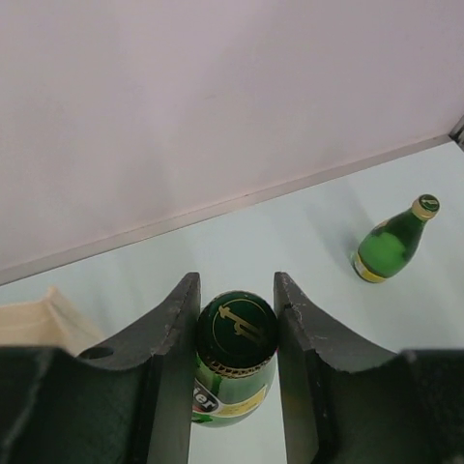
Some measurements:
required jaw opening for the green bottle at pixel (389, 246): 6 cm
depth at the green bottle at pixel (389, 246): 50 cm
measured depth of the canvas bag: 29 cm
